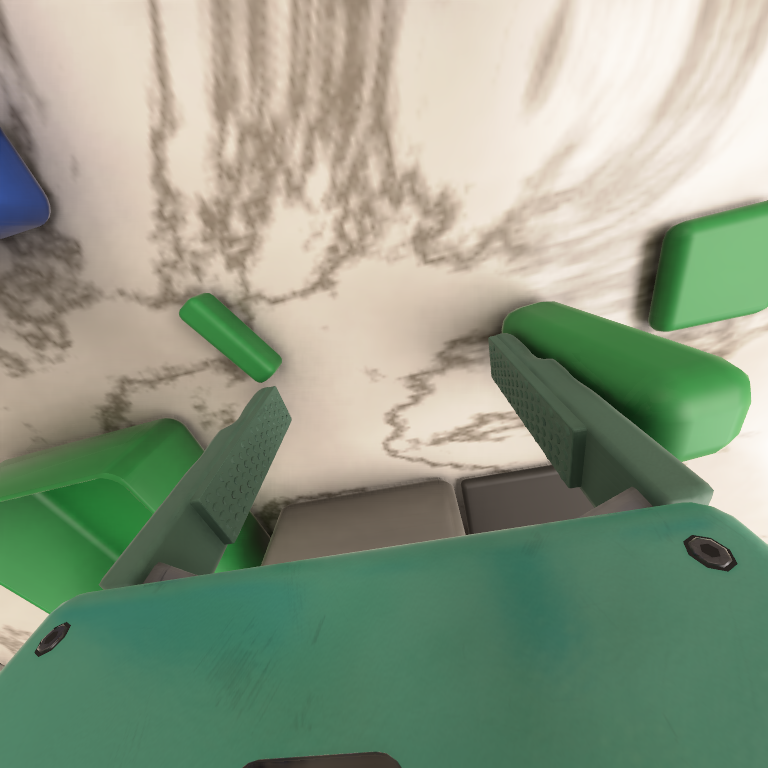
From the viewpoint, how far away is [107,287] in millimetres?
146

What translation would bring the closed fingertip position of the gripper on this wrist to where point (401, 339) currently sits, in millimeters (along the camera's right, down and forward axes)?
(10, -23, 12)

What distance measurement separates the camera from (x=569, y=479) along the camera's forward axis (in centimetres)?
8.3

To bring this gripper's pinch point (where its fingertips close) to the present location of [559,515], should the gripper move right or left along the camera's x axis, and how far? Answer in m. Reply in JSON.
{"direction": "right", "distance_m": 0.128}

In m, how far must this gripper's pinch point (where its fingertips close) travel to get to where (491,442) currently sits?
0.092

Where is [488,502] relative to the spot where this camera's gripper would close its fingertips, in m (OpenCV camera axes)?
(0.074, 0.085, 0.061)

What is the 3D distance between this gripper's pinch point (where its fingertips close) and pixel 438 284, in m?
0.055

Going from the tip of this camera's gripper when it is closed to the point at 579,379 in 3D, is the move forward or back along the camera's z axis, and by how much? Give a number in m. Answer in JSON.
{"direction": "back", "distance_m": 0.052}

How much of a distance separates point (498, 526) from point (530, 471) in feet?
0.178

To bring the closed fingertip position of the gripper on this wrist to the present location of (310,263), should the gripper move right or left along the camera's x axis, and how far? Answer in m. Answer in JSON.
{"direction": "left", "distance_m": 0.034}

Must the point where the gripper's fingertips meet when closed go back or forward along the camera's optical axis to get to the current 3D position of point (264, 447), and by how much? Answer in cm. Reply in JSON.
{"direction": "back", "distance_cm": 2.0}

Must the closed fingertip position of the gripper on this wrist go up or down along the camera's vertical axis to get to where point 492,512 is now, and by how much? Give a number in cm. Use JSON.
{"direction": "down", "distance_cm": 9.4}

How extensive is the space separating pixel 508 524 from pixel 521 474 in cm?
4.9

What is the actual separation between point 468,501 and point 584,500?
80 millimetres

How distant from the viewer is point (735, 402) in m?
0.070

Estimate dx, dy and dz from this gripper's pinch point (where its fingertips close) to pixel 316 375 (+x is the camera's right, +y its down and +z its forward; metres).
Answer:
(-0.038, -0.004, 0.022)

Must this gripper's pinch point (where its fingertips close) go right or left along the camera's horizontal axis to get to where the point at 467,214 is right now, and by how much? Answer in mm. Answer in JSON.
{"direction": "right", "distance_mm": 37}

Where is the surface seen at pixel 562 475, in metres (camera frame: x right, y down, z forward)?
(0.052, 0.026, 0.085)

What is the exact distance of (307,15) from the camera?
0.101 meters

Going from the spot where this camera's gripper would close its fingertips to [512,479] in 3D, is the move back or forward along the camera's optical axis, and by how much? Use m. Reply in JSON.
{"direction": "forward", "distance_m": 0.050}
